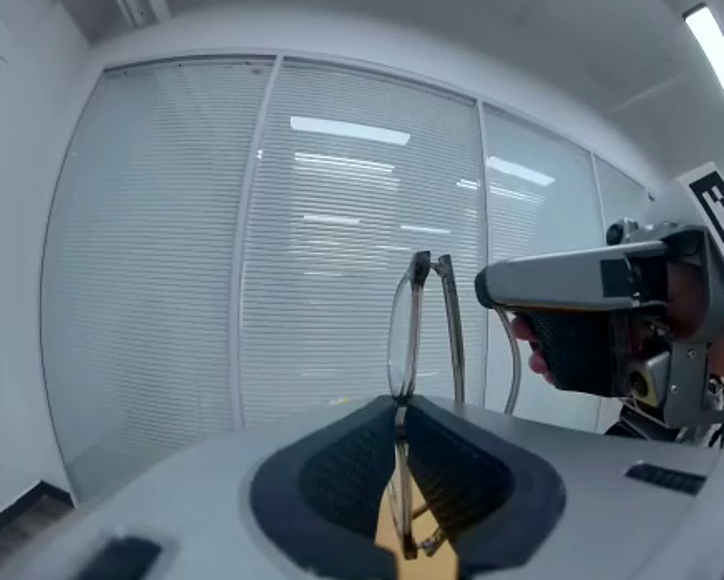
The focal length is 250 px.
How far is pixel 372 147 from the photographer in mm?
1011

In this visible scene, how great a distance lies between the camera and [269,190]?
0.95 m

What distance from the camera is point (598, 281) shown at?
92mm

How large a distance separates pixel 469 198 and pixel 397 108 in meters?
0.56

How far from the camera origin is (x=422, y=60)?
1040 millimetres

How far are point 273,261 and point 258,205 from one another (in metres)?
0.23

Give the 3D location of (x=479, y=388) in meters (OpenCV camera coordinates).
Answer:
(0.547, 0.479, 1.079)

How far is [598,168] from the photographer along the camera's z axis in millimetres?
1263

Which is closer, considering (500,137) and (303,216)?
(303,216)

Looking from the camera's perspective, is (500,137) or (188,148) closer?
(188,148)

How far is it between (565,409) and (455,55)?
7.544ft

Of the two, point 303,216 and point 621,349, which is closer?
point 621,349

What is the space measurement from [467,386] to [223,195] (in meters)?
1.34

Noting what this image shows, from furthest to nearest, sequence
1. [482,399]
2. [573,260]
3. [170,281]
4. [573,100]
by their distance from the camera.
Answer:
[573,100], [482,399], [170,281], [573,260]

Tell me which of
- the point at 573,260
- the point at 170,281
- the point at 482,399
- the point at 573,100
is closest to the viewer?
the point at 573,260

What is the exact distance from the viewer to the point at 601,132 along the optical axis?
49.39 inches

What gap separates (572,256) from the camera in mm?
100

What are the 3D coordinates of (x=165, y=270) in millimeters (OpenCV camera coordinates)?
(-785, -69, 886)

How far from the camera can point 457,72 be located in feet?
3.51

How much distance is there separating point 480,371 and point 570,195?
1264 mm

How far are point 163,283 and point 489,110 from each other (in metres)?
1.82

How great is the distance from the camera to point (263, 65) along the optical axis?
931 millimetres

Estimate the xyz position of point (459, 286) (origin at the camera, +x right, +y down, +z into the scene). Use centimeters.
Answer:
(43.4, -1.2, 106.8)
